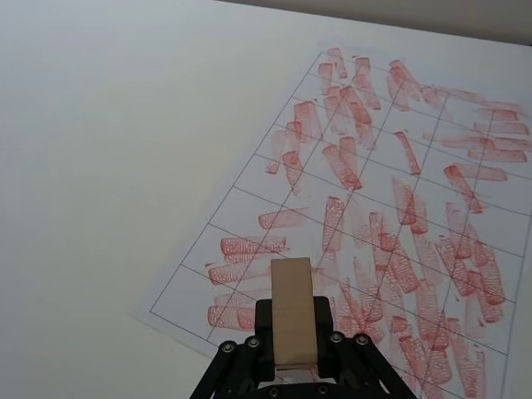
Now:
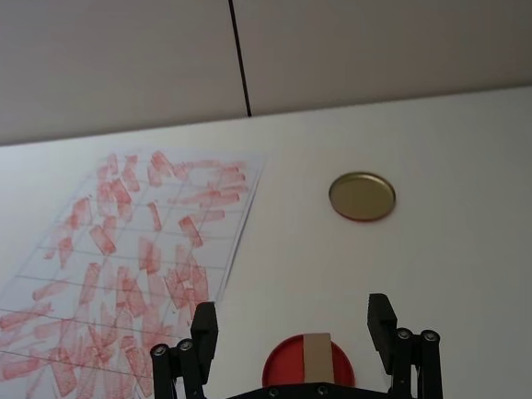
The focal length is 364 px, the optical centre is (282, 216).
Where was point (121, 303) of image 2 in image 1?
[381, 266]
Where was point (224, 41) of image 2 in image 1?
out of view
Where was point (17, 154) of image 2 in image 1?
[206, 17]
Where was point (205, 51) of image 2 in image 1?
out of view
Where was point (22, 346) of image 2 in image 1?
[256, 288]
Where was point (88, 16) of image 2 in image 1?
out of view
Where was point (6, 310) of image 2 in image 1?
[227, 231]
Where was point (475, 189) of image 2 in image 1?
out of view
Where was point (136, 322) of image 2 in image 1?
[408, 300]
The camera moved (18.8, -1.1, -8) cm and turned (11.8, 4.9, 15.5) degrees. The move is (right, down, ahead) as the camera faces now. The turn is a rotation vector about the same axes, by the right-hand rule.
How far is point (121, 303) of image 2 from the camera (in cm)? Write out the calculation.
Same point in image 1: (381, 266)
Lens distortion: small
Without the rotation = (381, 266) rotated by (-11.8, -4.9, -15.5) degrees = (372, 317)
Shift in x = 372 - 121 = 251 px
Pixels from centre = 372 - 282 = 90 px
Depth = (focal length × move right - pixels from centre × move ahead) / shift = (364 × 18.8 - 90 × (-8)) / 251 = (6843.2 - (-720)) / 251 = 7563.2 / 251 = 30.1 cm
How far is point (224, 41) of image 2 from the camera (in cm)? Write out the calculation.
Same point in image 1: out of view, so can't triangulate
Depth ≈ 39.4 cm
